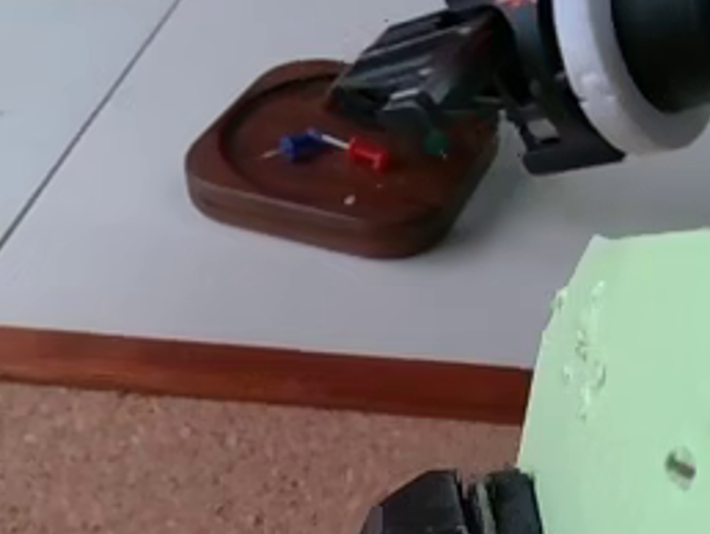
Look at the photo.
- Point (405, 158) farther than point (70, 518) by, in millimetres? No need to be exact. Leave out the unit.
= 111
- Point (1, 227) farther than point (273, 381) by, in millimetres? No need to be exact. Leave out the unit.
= 67
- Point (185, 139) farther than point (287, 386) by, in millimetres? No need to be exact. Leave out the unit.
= 117
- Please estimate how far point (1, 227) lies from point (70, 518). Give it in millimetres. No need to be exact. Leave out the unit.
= 127
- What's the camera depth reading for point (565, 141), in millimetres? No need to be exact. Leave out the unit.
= 273
